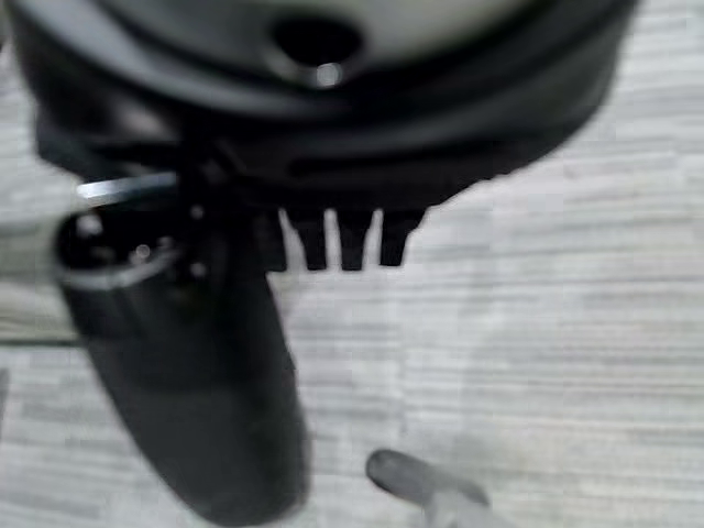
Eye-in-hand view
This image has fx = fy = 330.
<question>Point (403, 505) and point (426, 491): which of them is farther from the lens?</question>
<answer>point (403, 505)</answer>
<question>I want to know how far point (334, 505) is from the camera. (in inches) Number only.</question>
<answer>23.3</answer>
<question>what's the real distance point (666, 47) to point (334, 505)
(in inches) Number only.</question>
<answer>40.9</answer>
